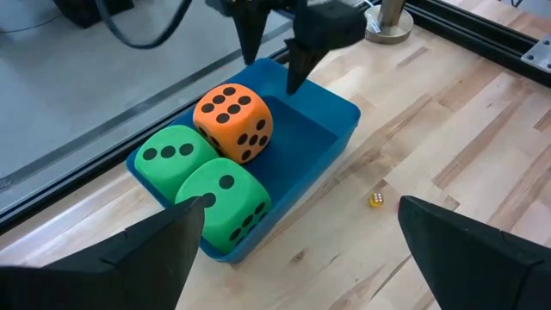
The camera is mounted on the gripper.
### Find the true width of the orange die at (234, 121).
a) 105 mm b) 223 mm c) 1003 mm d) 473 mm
a

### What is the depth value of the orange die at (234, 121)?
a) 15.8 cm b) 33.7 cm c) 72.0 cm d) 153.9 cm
b

